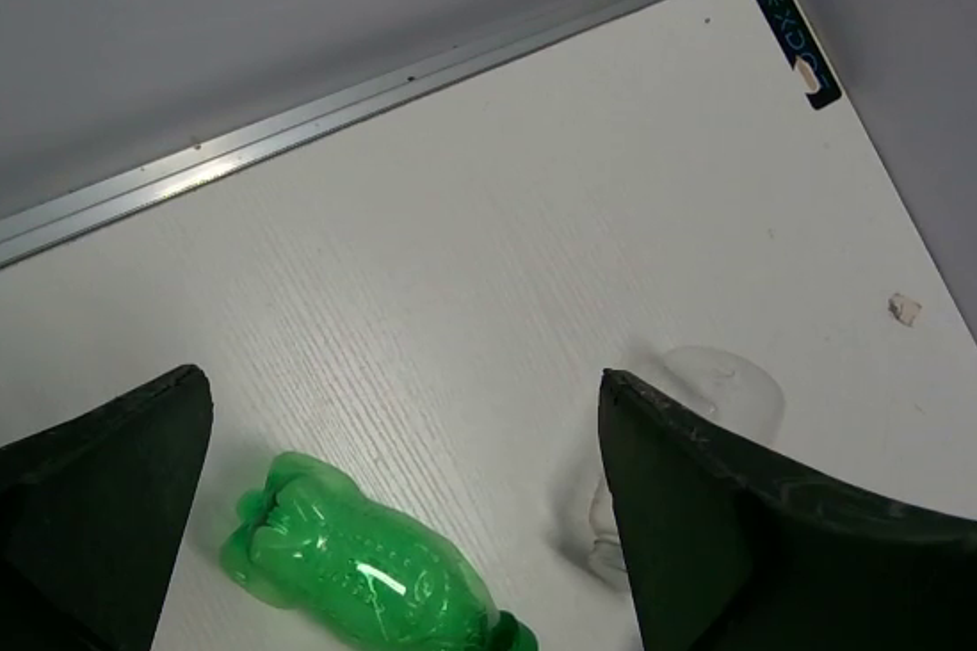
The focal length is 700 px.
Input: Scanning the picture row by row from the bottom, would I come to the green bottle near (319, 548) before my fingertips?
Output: yes
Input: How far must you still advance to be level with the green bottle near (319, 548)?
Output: 2.0 cm
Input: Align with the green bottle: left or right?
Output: left
